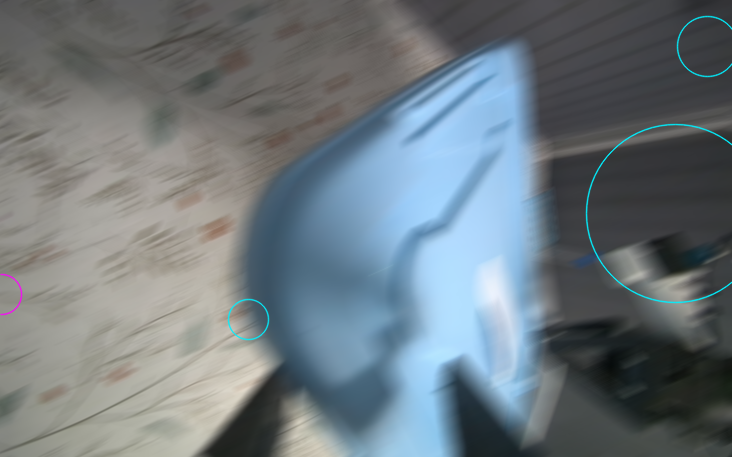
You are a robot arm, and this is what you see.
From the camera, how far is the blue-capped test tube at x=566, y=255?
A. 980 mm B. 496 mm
B
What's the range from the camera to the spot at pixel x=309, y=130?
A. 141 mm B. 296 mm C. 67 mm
B
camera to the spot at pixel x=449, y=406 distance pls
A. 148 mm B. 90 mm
B
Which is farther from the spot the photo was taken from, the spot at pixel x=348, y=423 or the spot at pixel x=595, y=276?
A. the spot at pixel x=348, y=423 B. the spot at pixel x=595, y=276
B
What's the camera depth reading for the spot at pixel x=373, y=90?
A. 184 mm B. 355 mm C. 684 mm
B
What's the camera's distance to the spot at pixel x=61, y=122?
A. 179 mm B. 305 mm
A
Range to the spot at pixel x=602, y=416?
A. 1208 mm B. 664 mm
B
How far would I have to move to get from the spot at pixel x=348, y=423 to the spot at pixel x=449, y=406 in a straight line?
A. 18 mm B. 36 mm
B
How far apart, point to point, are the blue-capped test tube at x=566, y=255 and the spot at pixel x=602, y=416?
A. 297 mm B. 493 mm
B
